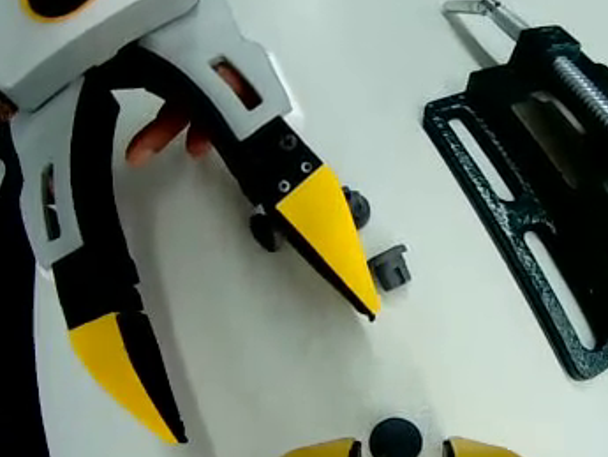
Q: How far off is the point at <344, 27> from the grey stopper seen at <390, 265> in cm? Number only.
A: 19.1
Q: How far off is the point at <203, 205> from the point at <136, 186> in cm? Number only.
A: 6.3
Q: How far off is the point at <341, 302> from the point at <332, 104> in cm? Number only.
A: 11.4
Q: How far off is the point at <600, 389> from the point at <309, 66> in cm? Number only.
A: 24.0
Q: Give me the range from the camera to the grey stopper seen at <390, 265>. [cm] Number only.
A: 14.0
Q: Say which is more distant from the camera: the point at <341, 302> or the point at <203, 205>.
A: point at <203, 205>
Q: Which of the point at <600, 389> and the point at <309, 66> is at the front, depth-wise?
A: point at <600, 389>
Q: Which of the point at <332, 104> and the point at <344, 27> is the camera farther from?
A: point at <344, 27>
